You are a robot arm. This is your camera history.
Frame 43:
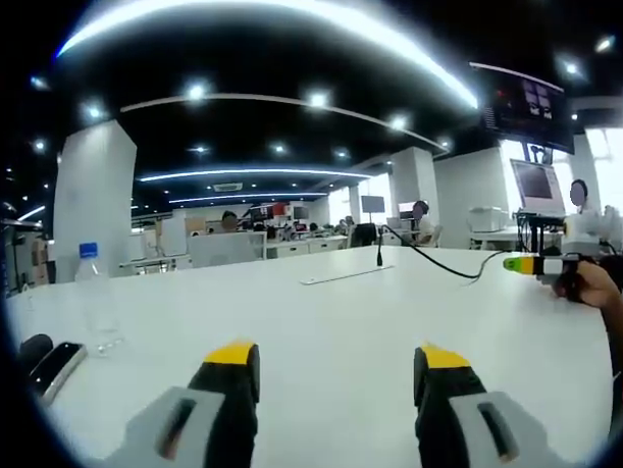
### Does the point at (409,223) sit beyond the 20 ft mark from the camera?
No

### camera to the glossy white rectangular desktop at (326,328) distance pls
Around 0.9 ft.

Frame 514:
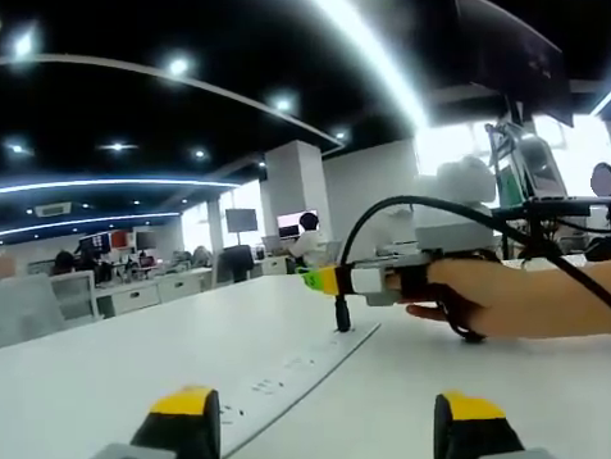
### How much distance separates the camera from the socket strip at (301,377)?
It's roughly 0.6 ft from the lens.

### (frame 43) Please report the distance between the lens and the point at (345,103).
9.4 ft or so.

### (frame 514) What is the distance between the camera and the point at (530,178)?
1.7 ft.

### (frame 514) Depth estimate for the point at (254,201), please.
The camera is 19.9 ft from the point at (254,201).

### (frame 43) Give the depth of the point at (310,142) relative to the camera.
14.0 ft, roughly.

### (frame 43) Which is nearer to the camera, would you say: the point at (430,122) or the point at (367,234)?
The point at (367,234), I think.

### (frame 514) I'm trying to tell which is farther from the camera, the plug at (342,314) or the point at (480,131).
I'd go with the point at (480,131).

